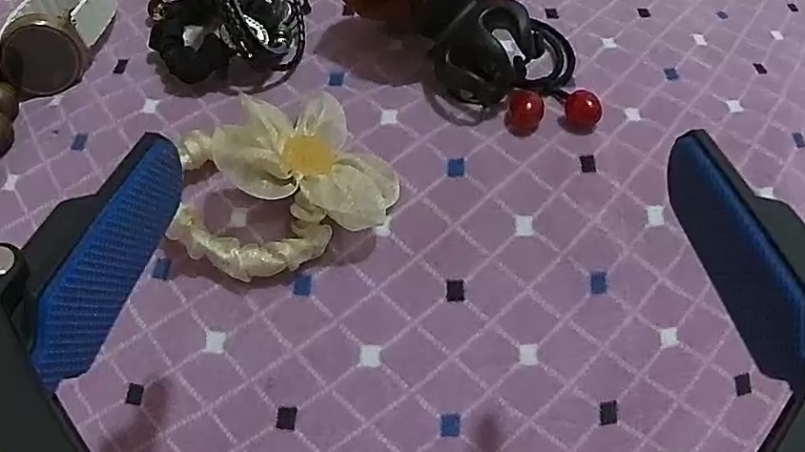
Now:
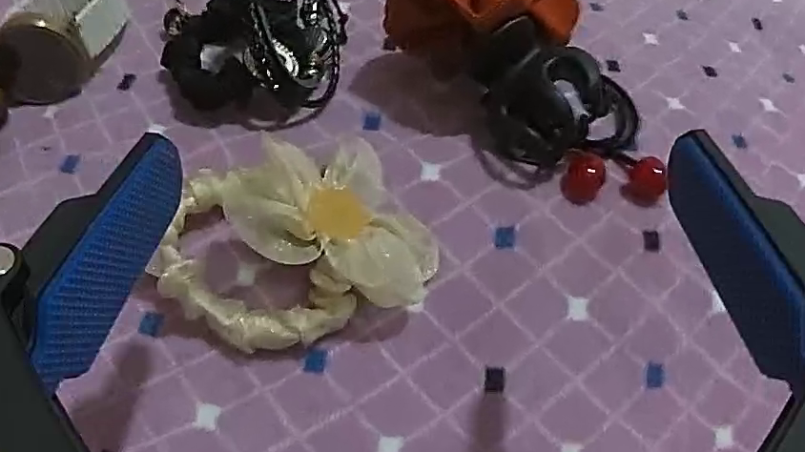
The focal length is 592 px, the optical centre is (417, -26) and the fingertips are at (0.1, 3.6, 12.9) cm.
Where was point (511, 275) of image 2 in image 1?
[464, 199]
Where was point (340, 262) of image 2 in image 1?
[313, 194]
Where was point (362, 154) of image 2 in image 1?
[329, 107]
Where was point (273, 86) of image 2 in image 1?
[248, 55]
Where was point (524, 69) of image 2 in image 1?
[461, 21]
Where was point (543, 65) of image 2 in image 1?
[478, 16]
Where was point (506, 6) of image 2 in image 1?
out of view
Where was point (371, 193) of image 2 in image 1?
[338, 138]
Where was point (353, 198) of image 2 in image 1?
[322, 143]
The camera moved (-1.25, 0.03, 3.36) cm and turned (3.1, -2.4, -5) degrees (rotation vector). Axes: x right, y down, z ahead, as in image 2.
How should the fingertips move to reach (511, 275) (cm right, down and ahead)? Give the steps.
Match in image 1: (464, 199)
Lens distortion: too large to triangulate
Estimated depth ~ 17.5 cm
Right of the camera ~ 3.1 cm
Down from the camera ~ 9.9 cm
Offset = (right, down, depth) - fingertips = (3.1, 9.9, 17.5) - (0.1, 3.6, 12.9) = (3.0, 6.3, 4.6) cm
Between the fingers? no
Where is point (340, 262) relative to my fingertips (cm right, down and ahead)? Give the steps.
Match in image 1: (313, 194)
Lens distortion: too large to triangulate
Estimated depth ~ 15.4 cm
Right of the camera ~ -2.2 cm
Down from the camera ~ 8.3 cm
Offset = (right, down, depth) - fingertips = (-2.2, 8.3, 15.4) - (0.1, 3.6, 12.9) = (-2.3, 4.7, 2.5) cm
Between the fingers? no
